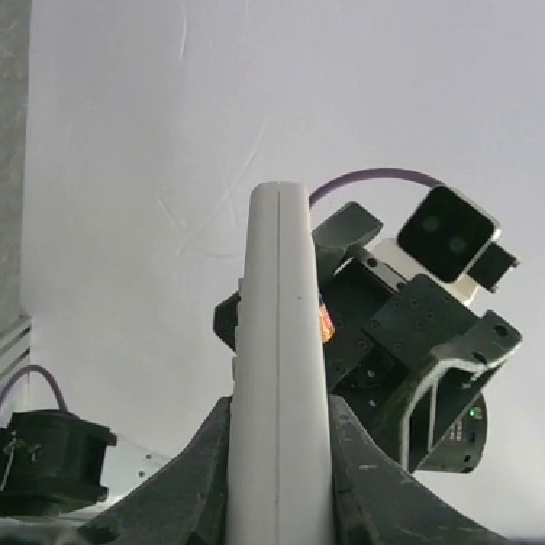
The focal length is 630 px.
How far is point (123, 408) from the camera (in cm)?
84.9
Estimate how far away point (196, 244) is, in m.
0.80
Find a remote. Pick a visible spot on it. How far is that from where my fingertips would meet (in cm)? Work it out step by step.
Where the fingertips would meet: at (281, 403), depth ≈ 14.9 cm
Remote: at (277, 352), depth ≈ 11.3 cm
Ahead = object depth − fingertip depth = 11.3 − 14.9 = -3.6 cm
Right of the fingertips ≈ 0.0 cm
Down from the fingertips ≈ -1.4 cm
Distance = √(ahead² + right² + down²) = √((-3.6)² + 0.0² + (-1.4)²) = 3.9 cm
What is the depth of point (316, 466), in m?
0.09
